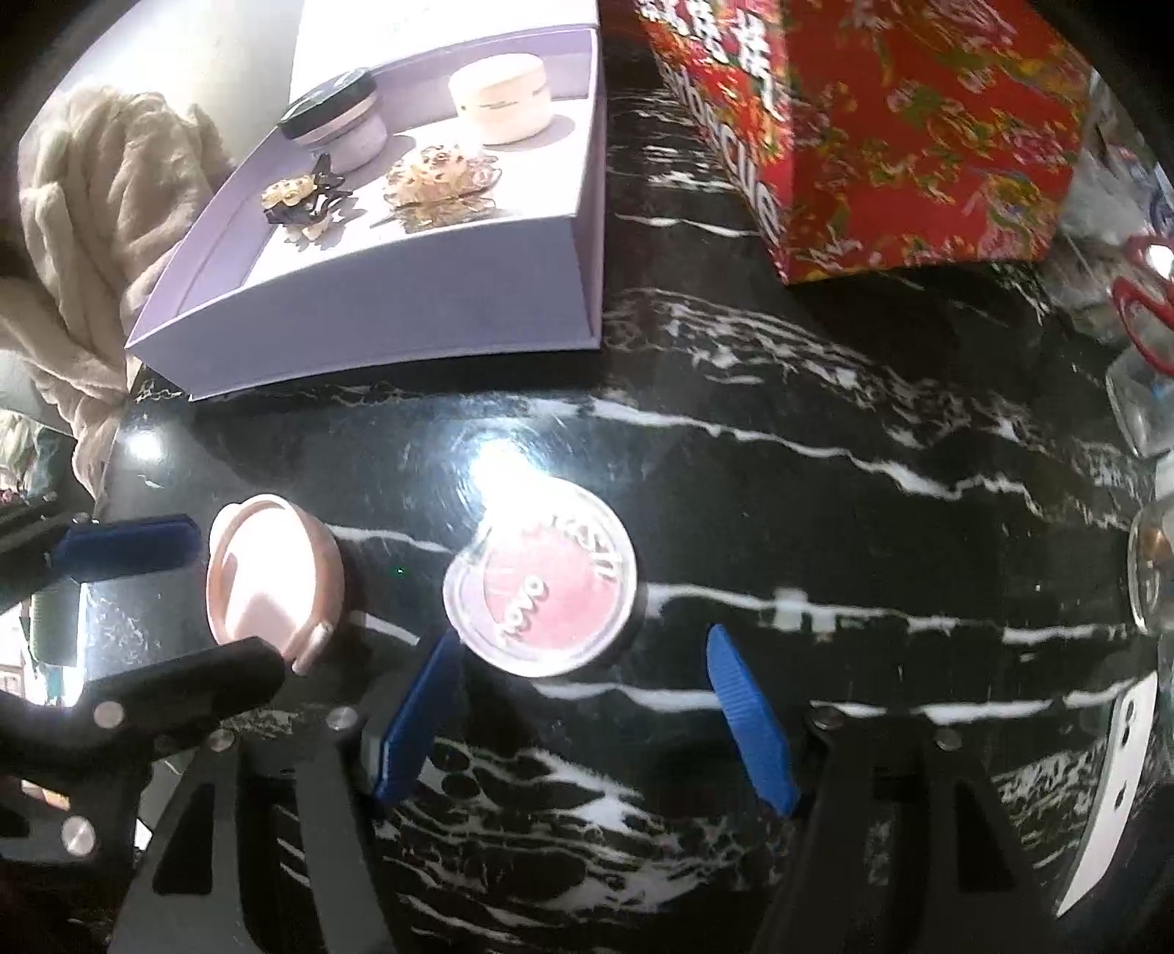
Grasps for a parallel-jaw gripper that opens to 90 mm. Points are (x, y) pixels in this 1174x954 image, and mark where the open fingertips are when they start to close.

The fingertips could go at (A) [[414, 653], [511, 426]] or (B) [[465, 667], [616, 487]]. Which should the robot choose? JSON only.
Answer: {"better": "B", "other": "slips"}

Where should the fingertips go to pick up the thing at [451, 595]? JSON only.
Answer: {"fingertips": [[489, 699], [604, 464]]}

